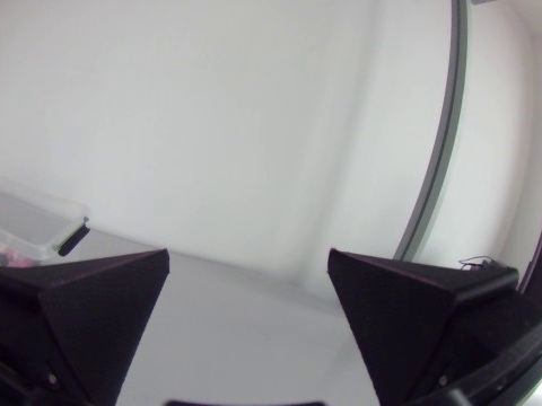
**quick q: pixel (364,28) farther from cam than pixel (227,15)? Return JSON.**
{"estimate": true}

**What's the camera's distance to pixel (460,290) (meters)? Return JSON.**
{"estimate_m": 0.045}

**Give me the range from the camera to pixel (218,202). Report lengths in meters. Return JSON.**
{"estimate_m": 0.706}

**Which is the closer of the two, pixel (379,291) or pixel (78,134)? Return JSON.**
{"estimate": "pixel (379,291)"}

